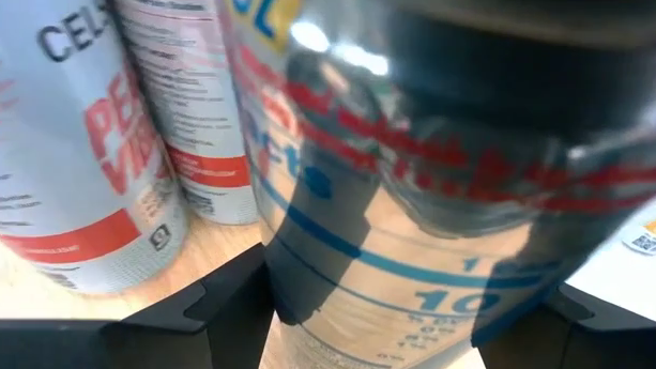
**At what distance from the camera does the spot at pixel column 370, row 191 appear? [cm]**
approximately 5.1 centimeters

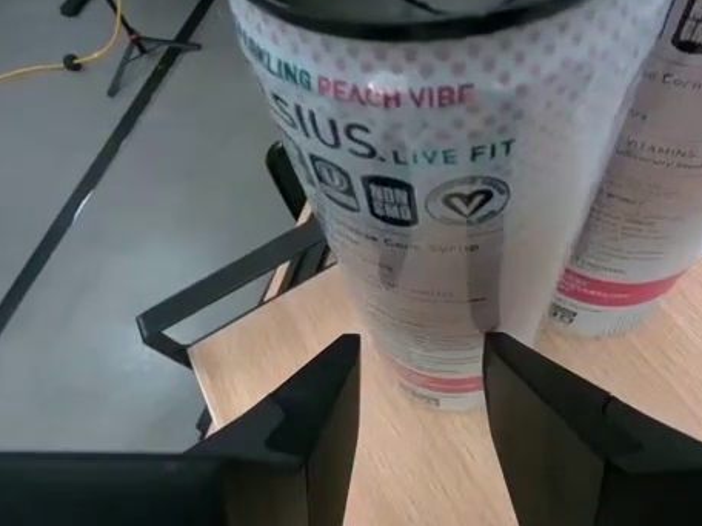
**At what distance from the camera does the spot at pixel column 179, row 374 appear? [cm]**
approximately 132.9 centimeters

